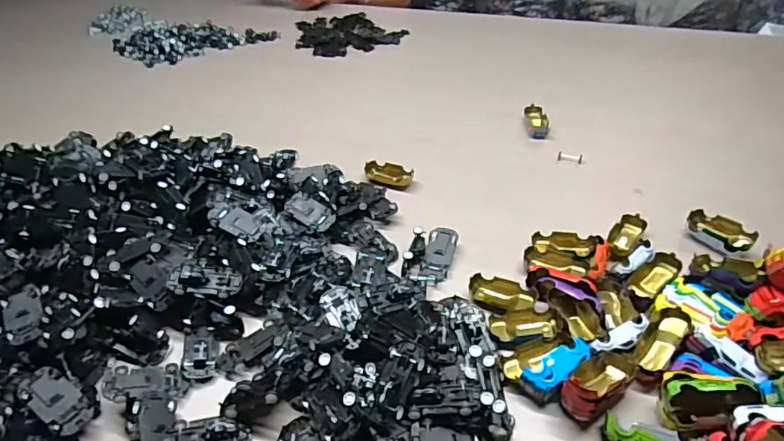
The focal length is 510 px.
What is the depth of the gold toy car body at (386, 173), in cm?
65.0
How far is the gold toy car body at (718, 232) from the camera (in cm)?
54.1
